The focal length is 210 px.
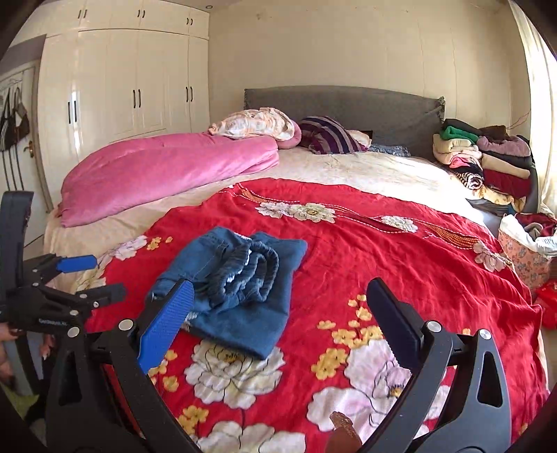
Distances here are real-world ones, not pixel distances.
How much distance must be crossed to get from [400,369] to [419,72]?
2478 millimetres

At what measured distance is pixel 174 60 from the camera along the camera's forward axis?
187.9 cm

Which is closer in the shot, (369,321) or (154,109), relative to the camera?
(369,321)

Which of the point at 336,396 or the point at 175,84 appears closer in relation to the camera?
the point at 336,396

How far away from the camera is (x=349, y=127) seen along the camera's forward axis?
183.7 centimetres

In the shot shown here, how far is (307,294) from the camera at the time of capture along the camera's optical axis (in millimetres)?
302

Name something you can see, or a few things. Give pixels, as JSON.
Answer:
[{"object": "basket", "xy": [525, 251]}]

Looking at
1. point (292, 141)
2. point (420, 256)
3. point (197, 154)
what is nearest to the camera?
point (420, 256)

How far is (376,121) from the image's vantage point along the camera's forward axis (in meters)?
1.700

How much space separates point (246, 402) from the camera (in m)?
0.162

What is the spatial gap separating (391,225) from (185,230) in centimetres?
48.8

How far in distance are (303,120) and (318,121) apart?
159 mm

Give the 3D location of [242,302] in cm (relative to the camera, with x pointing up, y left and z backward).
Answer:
(-10.5, 4.7, -26.6)

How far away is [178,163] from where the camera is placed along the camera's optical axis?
748 millimetres

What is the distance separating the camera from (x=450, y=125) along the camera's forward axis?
1.151m

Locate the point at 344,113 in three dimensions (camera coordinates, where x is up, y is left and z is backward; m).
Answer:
(1.057, -0.643, -1.824)

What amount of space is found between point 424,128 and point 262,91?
5.822 feet

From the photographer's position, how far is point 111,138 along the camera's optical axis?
1.623 meters
